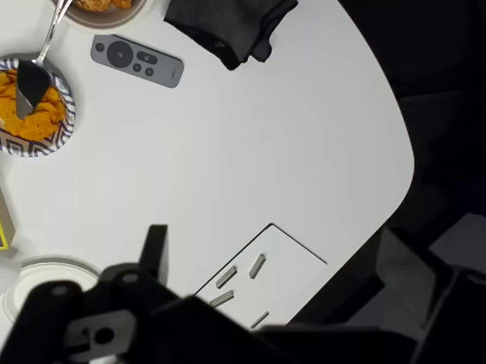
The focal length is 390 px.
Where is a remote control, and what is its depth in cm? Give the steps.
Location: (121, 54)
Edge pixels: (92, 43), (181, 76)
Apparent span = sqrt((181 - 92)**2 + (76 - 43)**2) = 95 px
Actual span ~ 14.0 cm
Depth = focal length * actual span / apparent span = 390 * 14.0 / 95 = 57.5 cm
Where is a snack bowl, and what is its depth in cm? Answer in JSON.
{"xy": [12, 143], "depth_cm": 61.4}
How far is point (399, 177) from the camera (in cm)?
80.8
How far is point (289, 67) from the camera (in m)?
0.650
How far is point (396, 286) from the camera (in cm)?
14.6
